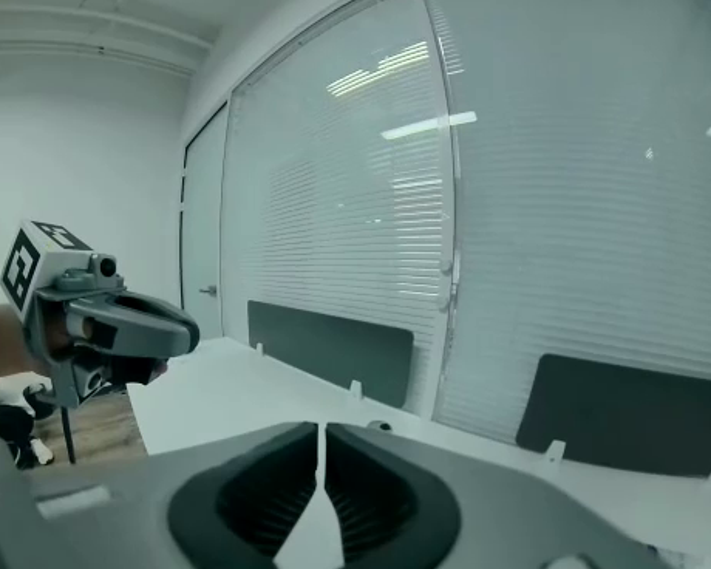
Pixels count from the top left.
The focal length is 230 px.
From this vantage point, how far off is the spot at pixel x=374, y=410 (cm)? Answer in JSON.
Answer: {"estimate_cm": 37.6}
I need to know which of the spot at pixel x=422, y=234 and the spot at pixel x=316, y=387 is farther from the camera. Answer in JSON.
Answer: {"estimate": "spot at pixel x=316, y=387"}
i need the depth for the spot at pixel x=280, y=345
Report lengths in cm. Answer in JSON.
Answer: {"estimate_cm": 60.5}
